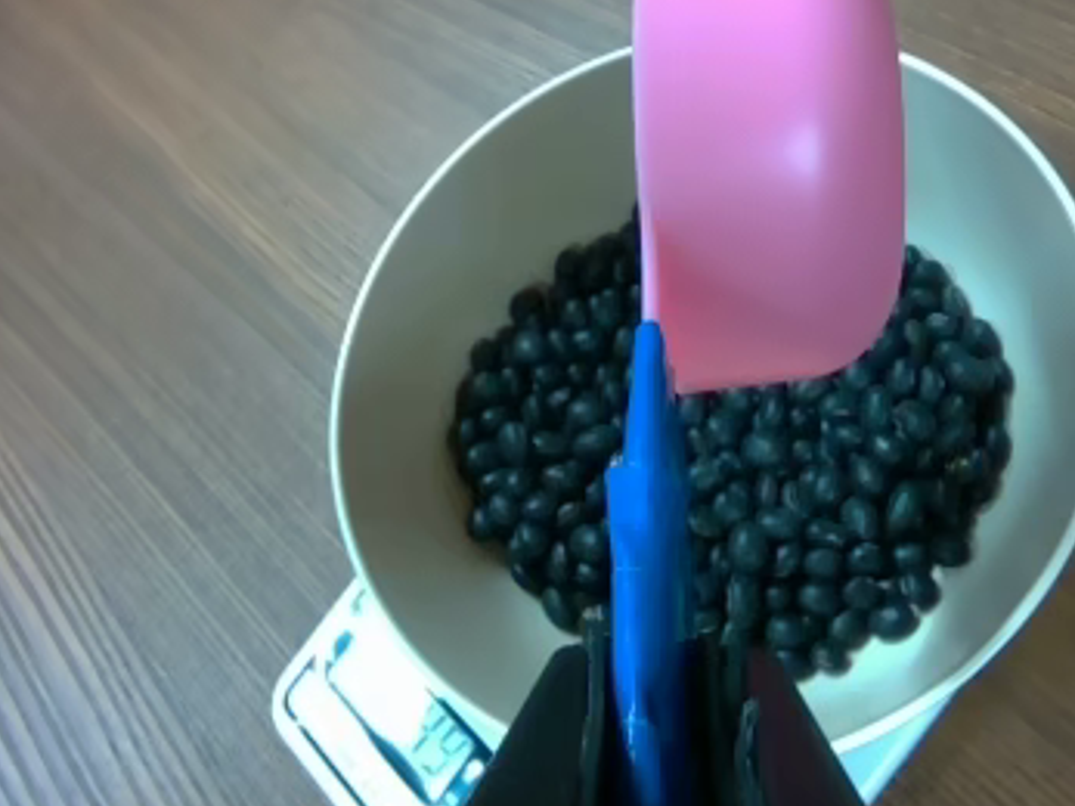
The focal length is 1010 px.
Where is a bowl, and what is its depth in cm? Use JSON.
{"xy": [531, 190], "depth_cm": 26.5}
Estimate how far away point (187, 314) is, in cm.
39.3
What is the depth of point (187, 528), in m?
0.353
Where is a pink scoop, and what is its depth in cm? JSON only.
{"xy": [763, 35], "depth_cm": 12.8}
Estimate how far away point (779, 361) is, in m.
0.137
